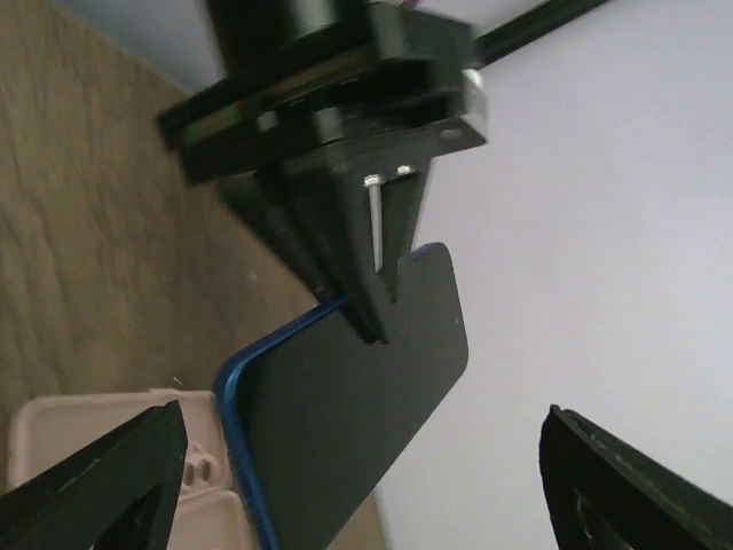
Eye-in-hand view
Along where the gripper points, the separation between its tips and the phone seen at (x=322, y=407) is 0.04 m.
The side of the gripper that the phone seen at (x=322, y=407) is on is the left.
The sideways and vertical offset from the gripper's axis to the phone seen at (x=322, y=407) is 0.02 m left and 0.03 m down.
